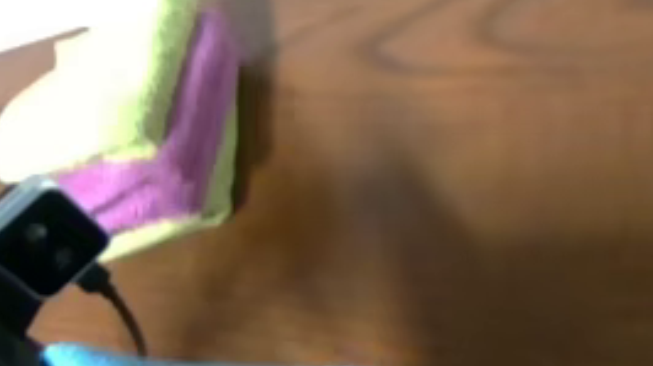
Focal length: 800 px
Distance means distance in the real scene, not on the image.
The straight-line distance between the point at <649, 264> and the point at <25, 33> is 29.9 in.
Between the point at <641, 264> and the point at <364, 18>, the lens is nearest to the point at <641, 264>.
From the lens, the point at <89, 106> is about 22.7 in away.
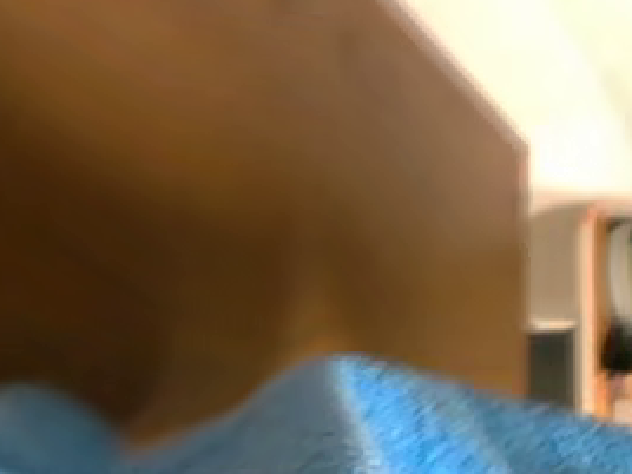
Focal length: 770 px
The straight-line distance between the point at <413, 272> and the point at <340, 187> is 5.5 in.
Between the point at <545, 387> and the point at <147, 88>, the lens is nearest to the point at <147, 88>.
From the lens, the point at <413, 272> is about 27.5 in away.
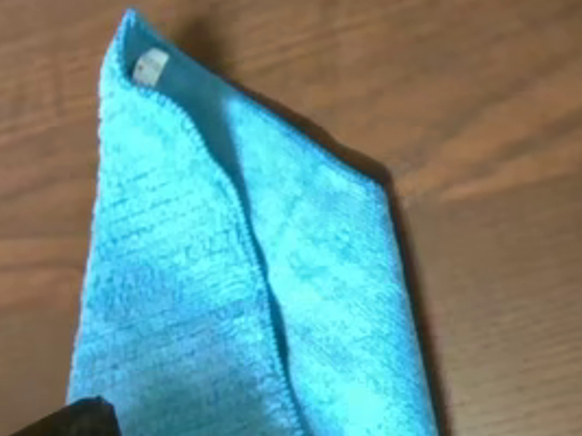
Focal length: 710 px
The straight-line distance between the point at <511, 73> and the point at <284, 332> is 5.6 in.
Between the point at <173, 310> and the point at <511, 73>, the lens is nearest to the point at <511, 73>.
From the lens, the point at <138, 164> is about 12.9 in away.
